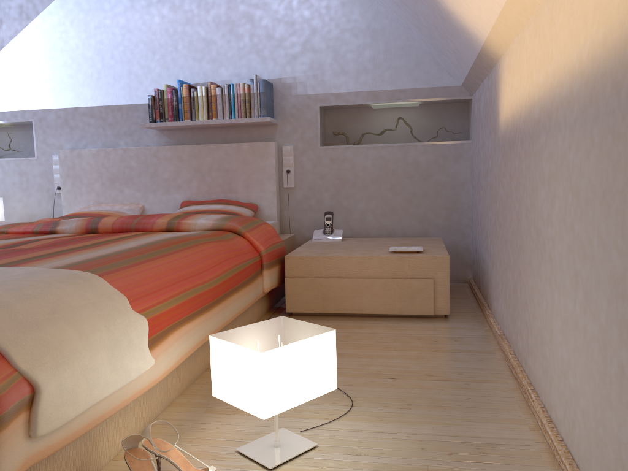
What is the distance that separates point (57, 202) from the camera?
416 cm

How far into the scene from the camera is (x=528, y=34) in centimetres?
180

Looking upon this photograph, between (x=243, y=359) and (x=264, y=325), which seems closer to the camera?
(x=243, y=359)

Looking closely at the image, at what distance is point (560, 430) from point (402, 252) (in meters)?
1.55

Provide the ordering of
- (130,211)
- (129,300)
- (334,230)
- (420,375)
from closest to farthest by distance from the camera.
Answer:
(129,300), (420,375), (334,230), (130,211)

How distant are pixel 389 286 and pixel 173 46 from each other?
7.77 ft

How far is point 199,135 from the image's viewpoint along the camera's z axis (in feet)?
12.8

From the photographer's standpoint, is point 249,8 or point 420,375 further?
point 249,8

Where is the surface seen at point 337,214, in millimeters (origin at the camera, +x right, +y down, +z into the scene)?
(164, -143, 3785)

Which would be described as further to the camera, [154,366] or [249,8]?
[249,8]

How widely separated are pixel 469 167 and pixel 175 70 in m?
2.16

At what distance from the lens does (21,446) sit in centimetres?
106

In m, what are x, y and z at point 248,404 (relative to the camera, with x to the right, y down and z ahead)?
(-0.16, 0.42, 1.36)

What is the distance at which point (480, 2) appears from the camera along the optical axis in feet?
6.64

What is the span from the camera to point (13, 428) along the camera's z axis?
1.03 m

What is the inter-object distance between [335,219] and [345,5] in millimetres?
1432

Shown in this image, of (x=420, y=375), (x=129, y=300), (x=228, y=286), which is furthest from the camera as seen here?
(x=228, y=286)

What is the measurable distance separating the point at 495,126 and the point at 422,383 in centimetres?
129

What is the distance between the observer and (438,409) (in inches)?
67.9

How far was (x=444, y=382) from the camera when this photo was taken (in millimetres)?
1950

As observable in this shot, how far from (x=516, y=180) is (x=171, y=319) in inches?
52.6

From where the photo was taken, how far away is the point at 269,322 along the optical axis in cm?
161

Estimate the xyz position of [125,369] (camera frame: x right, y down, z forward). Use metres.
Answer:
(-0.49, 0.35, 1.40)
